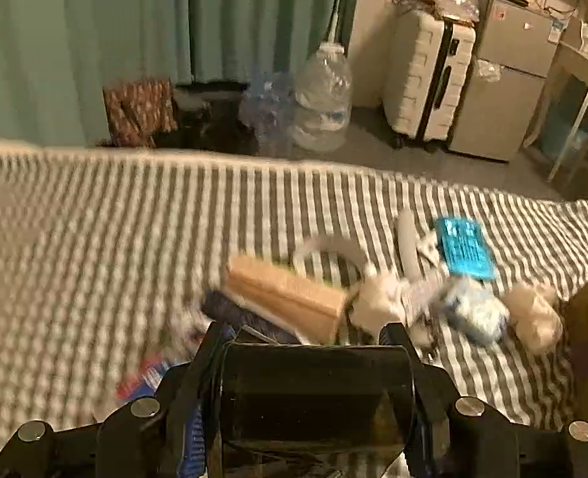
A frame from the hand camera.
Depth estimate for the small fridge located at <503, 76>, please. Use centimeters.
Around 144.5 cm.

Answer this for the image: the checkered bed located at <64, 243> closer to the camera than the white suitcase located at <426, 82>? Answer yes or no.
yes

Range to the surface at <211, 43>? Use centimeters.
Roughly 184.0 cm.

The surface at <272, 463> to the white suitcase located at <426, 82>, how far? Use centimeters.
Approximately 168.7 cm.

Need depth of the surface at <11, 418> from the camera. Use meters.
Depth: 0.272 m.

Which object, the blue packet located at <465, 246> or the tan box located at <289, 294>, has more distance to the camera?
Probably the blue packet.

